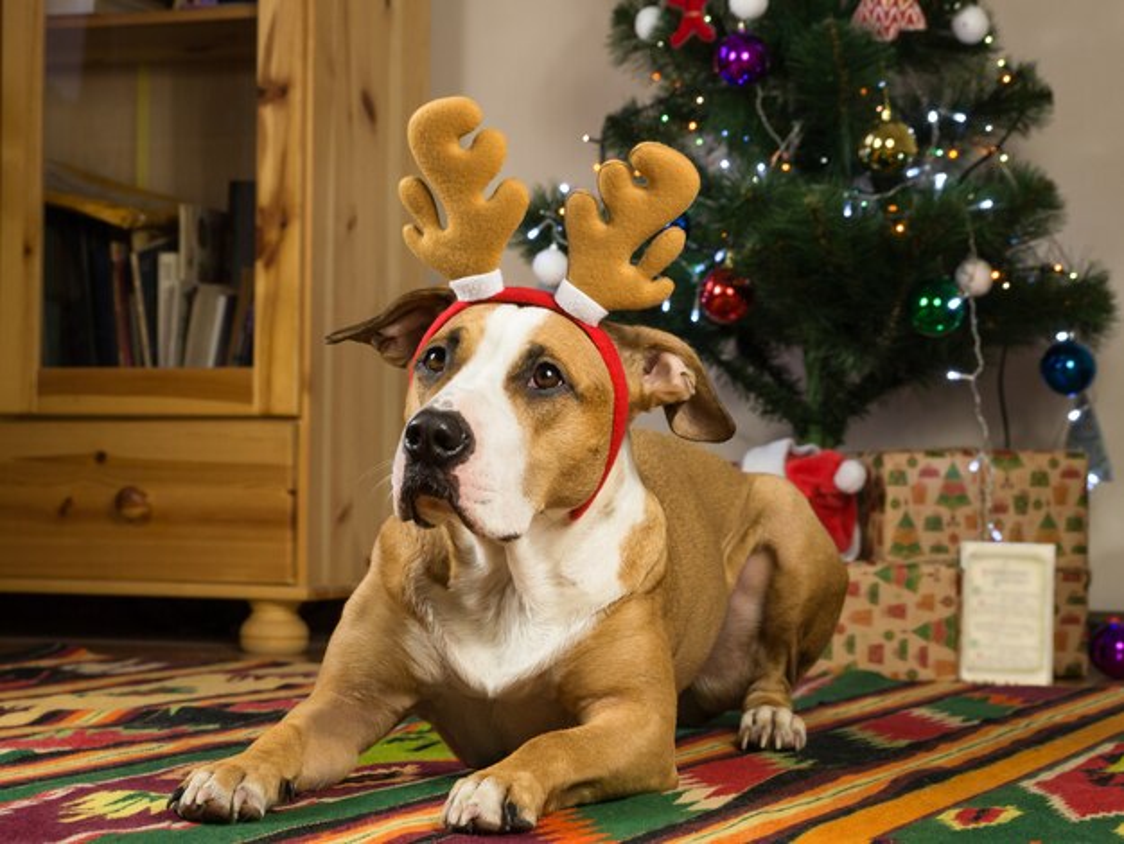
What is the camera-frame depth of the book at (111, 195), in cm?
319.5
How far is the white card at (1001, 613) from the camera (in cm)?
282.8
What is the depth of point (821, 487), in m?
2.98
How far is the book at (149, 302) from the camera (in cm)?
318.4
